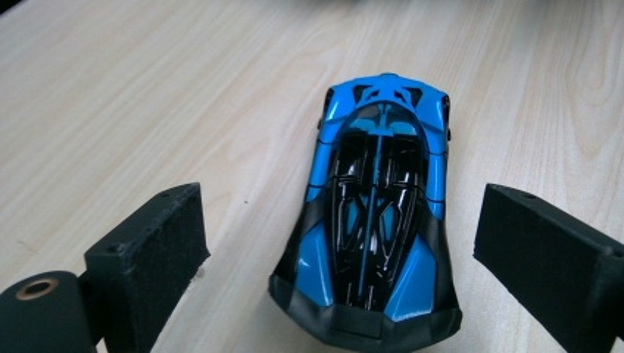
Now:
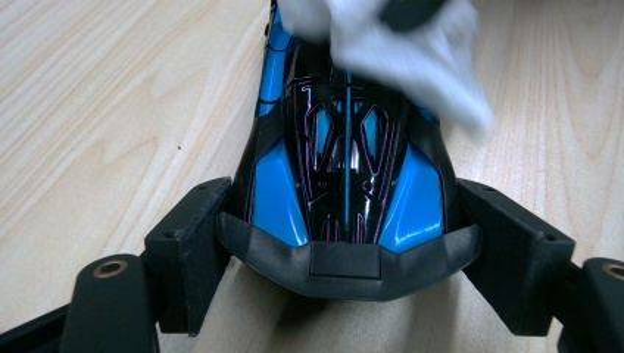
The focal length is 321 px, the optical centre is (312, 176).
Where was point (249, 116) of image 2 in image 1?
[300, 180]
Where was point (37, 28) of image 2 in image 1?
[148, 103]
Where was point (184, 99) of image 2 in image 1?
[251, 163]
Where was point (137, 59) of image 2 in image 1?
[217, 129]
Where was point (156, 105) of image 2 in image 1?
[230, 167]
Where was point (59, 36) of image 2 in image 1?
[163, 109]
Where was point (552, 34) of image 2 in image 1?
[557, 115]
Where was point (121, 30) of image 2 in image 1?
[206, 105]
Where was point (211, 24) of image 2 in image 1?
[272, 101]
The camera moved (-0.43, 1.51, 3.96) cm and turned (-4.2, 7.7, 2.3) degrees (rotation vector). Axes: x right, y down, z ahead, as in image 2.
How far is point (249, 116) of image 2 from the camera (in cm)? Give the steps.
In image 1: (300, 180)
Lens distortion: small
With the camera's turn undone = (300, 180) rotated by (4.2, -7.7, -2.3) degrees = (256, 158)
Parallax in y = 158 − 116 = 42 px
Pixels from centre = 158 − 176 = -18 px
Depth = (focal length × move down − pixels from centre × move ahead) ÷ parallax = (321 × 1.51 − (-18) × 3.96) ÷ 42 = (484.71 − (-71.28)) ÷ 42 = 555.99 ÷ 42 = 13.2 cm
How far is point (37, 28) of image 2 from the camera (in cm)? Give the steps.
In image 1: (148, 103)
Lens distortion: small
With the camera's turn undone = (148, 103) rotated by (4.2, -7.7, -2.3) degrees = (81, 79)
Parallax in y = 79 − 28 = 51 px
Pixels from centre = 79 − 176 = -97 px
Depth = (focal length × move down − pixels from centre × move ahead) ÷ parallax = (321 × 1.51 − (-97) × 3.96) ÷ 51 = (484.71 − (-384.12)) ÷ 51 = 868.83 ÷ 51 = 17.0 cm
